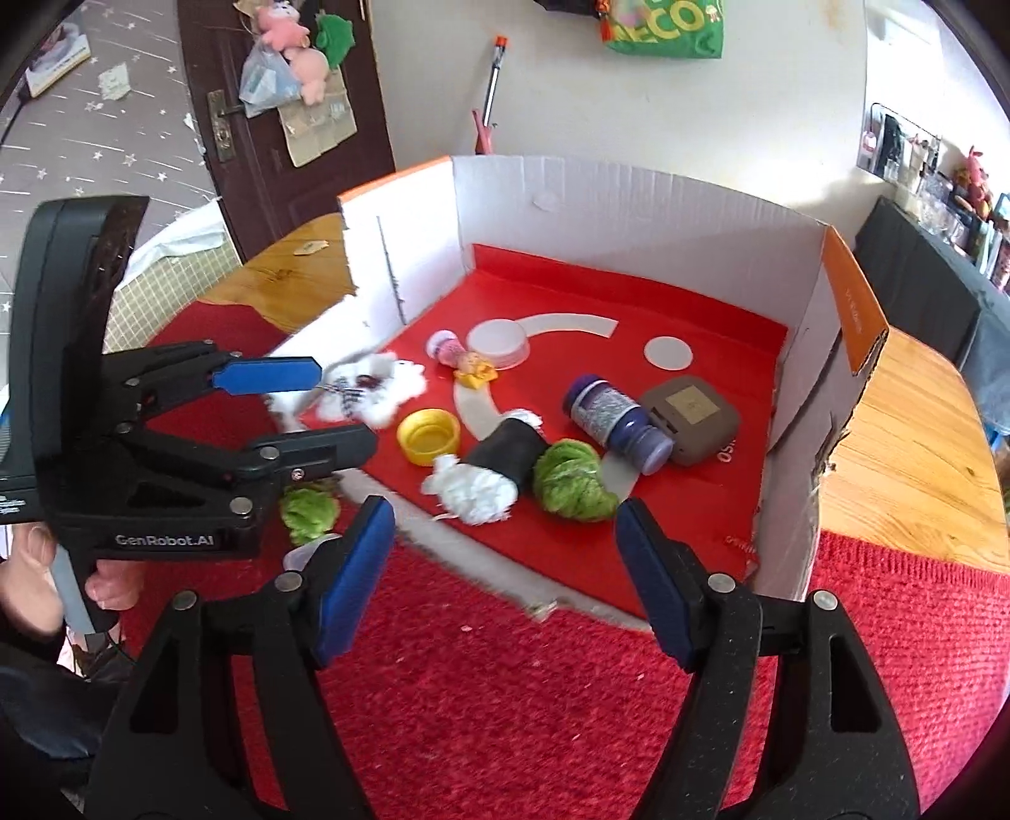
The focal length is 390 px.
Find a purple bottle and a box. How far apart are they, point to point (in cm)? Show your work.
Purple bottle: pixel (615, 419), depth ≈ 17.9 cm
Box: pixel (745, 251), depth ≈ 19.8 cm
Offset in the image plane ≈ 14.4 cm
Depth offset = 19.8 - 17.9 = 1.9 cm
Straight-line distance = √(offset in the image plane² + depth offset²) = √(14.4² + 1.9²) = 14.5 cm
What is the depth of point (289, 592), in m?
0.066
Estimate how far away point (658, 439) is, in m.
0.168
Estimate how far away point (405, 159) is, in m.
1.559
